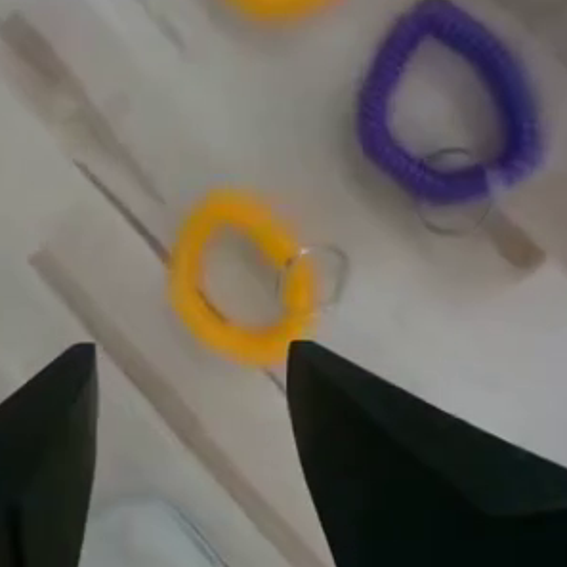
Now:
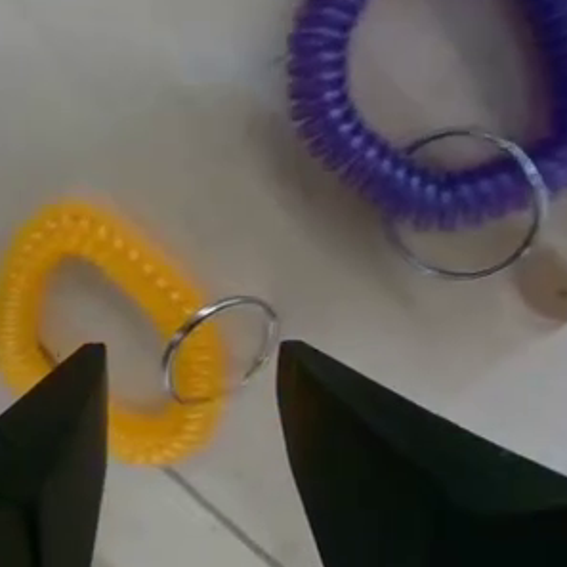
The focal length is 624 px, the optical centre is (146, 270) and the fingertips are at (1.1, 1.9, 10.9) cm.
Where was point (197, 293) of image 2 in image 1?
[297, 242]
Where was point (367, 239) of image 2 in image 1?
[402, 213]
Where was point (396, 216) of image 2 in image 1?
[418, 197]
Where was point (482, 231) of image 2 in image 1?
[467, 206]
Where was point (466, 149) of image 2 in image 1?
[458, 160]
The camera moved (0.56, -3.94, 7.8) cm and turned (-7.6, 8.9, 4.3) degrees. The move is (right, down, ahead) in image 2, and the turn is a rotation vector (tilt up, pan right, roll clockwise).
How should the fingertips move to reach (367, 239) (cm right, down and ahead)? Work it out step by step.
Match in image 1: (402, 213)
Lens distortion: small
Without the rotation = (402, 213) rotated by (7.6, -8.9, -4.3) degrees = (291, 118)
Shift in y = 118 − 239 = -121 px
Pixels from centre = 118 − 270 = -152 px
Depth = (focal length × move down − pixels from centre × move ahead) / shift = (624 × (-3.94) − (-152) × 7.8) / (-121) = (-2458.56 − (-1185.6)) / (-121) = -1272.96 / (-121) = 10.5 cm
Right of the camera = (x − centre x) × depth / focal length = (367 − 146) × 10.5 / 624 = 3.7 cm
Down from the camera = (y − centre y) × depth / focal length = (239 − 270) × 10.5 / 624 = -0.5 cm
Offset = (right, down, depth) − fingertips = (3.7, -0.5, 10.5) − (1.1, 1.9, 10.9) = (2.6, -2.4, -0.4) cm
Would closing now pinch that exact spot? no
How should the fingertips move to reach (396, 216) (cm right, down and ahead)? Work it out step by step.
Match in image 1: (418, 197)
Lens distortion: small
Without the rotation = (418, 197) rotated by (7.6, -8.9, -4.3) degrees = (306, 101)
Shift in y = 101 − 216 = -115 px
Pixels from centre = 101 − 270 = -169 px
Depth = (focal length × move down − pixels from centre × move ahead) / shift = (624 × (-3.94) − (-169) × 7.8) / (-115) = (-2458.56 − (-1318.2)) / (-115) = -1140.36 / (-115) = 9.9 cm
Right of the camera = (x − centre x) × depth / focal length = (396 − 146) × 9.9 / 624 = 4.0 cm
Down from the camera = (y − centre y) × depth / focal length = (216 − 270) × 9.9 / 624 = -0.9 cm
Offset = (right, down, depth) − fingertips = (4.0, -0.9, 9.9) − (1.1, 1.9, 10.9) = (2.9, -2.8, -1.0) cm
Would closing now pinch that exact spot? no
